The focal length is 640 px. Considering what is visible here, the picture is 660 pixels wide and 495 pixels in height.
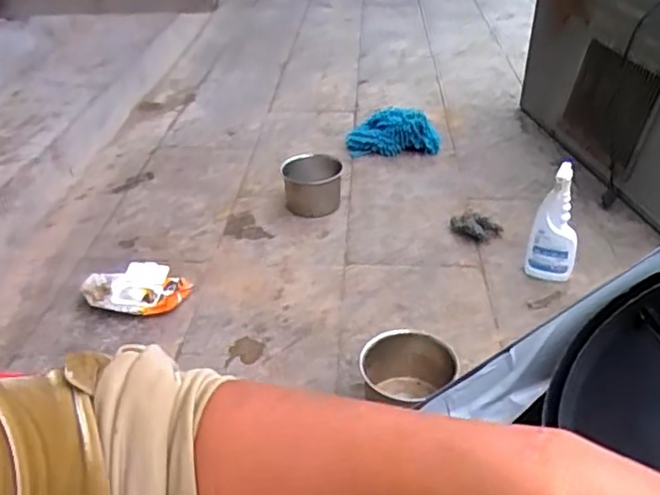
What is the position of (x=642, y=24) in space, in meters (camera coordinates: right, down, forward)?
(0.777, -0.553, 1.588)

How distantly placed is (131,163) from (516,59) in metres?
1.637

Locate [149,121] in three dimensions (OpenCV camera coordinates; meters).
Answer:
(-0.576, -0.402, 2.040)

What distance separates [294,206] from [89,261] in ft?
1.585

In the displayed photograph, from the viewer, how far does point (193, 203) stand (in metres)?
1.609

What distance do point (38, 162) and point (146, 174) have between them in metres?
0.309

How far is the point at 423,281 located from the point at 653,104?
782 mm

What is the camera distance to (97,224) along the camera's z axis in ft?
5.059

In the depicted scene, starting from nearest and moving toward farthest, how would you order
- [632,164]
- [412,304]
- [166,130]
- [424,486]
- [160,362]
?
1. [424,486]
2. [160,362]
3. [412,304]
4. [632,164]
5. [166,130]

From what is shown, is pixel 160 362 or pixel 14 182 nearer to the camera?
pixel 160 362

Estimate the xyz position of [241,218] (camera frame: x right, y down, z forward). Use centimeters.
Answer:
(-21.2, -6.9, 152.8)

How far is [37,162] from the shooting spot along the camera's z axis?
1.501 metres

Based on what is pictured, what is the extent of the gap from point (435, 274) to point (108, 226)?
79.3 centimetres

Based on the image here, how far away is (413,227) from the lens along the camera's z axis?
154.3cm

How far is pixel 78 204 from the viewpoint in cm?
164.6

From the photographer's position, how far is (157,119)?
2.055 m

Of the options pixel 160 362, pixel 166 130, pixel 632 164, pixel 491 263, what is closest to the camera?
pixel 160 362

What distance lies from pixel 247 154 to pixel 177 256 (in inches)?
22.16

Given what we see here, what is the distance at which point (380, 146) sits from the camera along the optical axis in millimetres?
1861

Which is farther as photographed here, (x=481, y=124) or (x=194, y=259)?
(x=481, y=124)

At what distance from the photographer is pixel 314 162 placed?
63.46 inches

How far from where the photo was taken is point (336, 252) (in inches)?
55.79

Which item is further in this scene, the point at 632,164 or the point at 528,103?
the point at 528,103
